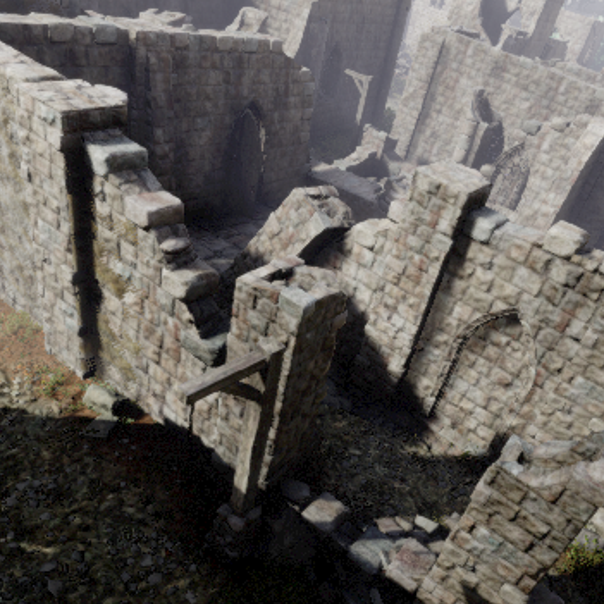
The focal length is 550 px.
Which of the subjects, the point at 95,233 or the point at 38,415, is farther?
the point at 38,415

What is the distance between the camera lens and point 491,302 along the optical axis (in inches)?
463

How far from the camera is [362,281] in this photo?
1389cm

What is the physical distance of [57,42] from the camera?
1466 centimetres

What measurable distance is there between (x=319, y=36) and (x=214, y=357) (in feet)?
80.1

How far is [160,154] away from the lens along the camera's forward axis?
17575mm

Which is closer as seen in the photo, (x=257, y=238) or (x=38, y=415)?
(x=38, y=415)

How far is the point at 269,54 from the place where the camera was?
65.5 ft

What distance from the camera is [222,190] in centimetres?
2126

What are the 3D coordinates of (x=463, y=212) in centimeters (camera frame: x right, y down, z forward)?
(339, -182, 1132)

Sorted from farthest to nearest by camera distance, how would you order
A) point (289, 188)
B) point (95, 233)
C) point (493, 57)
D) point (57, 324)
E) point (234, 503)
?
point (493, 57) → point (289, 188) → point (57, 324) → point (95, 233) → point (234, 503)

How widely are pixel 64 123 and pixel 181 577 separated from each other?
312 inches

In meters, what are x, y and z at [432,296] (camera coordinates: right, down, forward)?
(3.06, -0.09, 12.48)

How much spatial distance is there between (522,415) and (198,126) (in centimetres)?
1362

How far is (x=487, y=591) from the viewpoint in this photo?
7.39 m

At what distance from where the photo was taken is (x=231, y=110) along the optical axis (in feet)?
65.1

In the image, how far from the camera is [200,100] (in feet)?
61.2

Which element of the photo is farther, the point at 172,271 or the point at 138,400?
the point at 138,400

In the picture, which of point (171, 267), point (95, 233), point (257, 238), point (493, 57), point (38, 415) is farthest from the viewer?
point (493, 57)

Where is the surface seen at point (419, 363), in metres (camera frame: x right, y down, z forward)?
(3.00, 1.59, 13.55)

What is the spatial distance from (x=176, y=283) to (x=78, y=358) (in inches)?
165

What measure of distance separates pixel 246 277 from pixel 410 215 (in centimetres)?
485

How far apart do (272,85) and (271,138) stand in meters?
1.95
